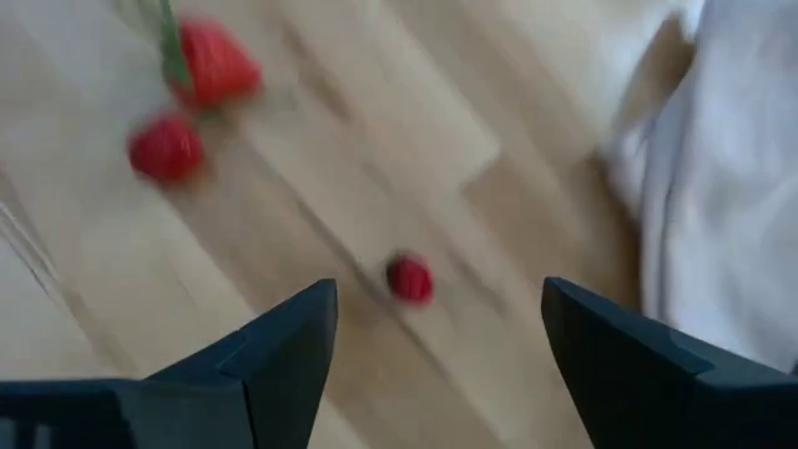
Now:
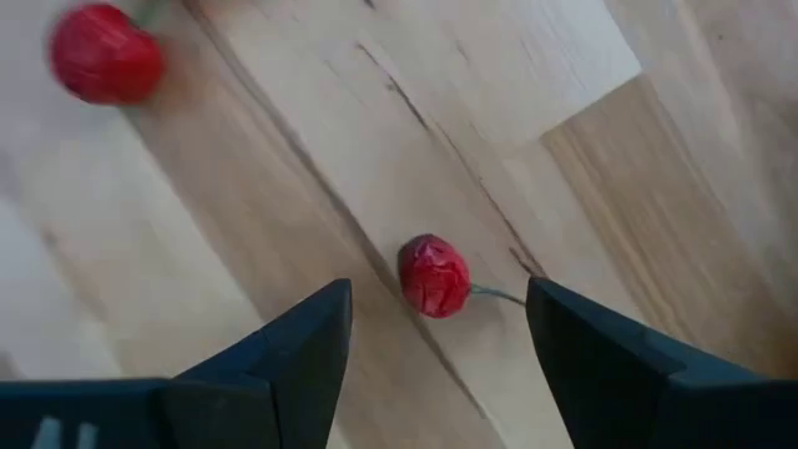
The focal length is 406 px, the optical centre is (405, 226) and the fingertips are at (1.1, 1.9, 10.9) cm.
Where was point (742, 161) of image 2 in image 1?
[565, 203]
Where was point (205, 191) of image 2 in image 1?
[228, 242]
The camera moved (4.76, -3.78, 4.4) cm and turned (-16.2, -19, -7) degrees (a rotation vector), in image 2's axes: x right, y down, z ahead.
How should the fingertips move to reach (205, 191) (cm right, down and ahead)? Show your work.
Match in image 1: (228, 242)
Lens distortion: small
Without the rotation = (228, 242) rotated by (16.2, 19, 7) degrees = (376, 115)
Parallax in x = 376 − 205 = 171 px
Pixels from centre = 376 − 405 = -29 px
Depth = (focal length × move right − pixels from centre × move ahead) / parallax = (406 × 4.76 − (-29) × 4.4) / 171 = (1932.56 − (-127.6)) / 171 = 2060.16 / 171 = 12.0 cm
Right of the camera = (x − centre x) × depth / focal length = (205 − 405) × 12.0 / 406 = -5.9 cm
Down from the camera = (y − centre y) × depth / focal length = (191 − 226) × 12.0 / 406 = -1.0 cm
Offset = (right, down, depth) − fingertips = (-5.9, -1.0, 12.0) − (1.1, 1.9, 10.9) = (-7.0, -2.9, 1.1) cm
Is that point where the fingertips would close? no
